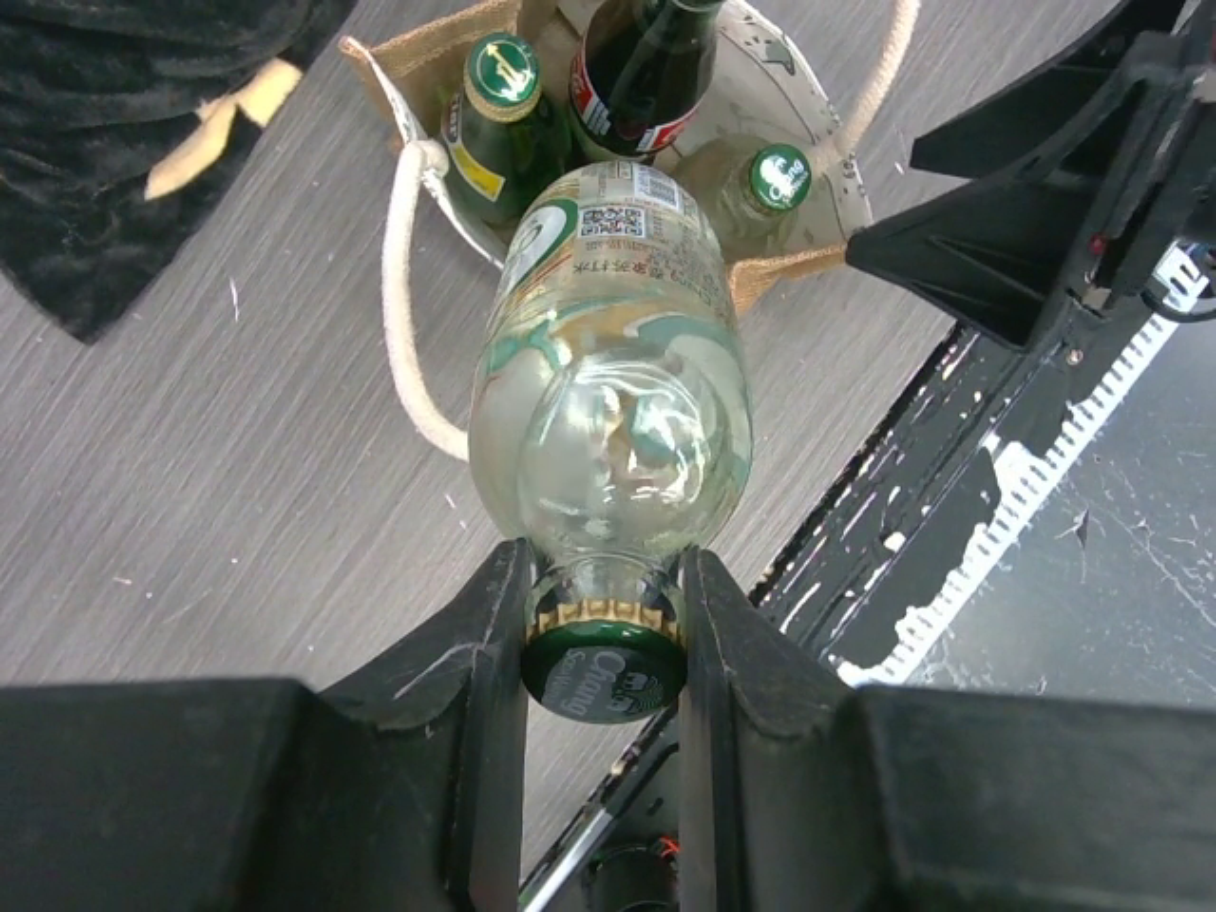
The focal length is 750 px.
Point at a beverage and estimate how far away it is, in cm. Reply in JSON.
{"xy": [610, 428], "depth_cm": 13.6}
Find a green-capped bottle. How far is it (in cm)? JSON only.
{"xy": [749, 181], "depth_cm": 30.1}
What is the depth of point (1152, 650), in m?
0.561
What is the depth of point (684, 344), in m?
0.150
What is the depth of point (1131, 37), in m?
0.264
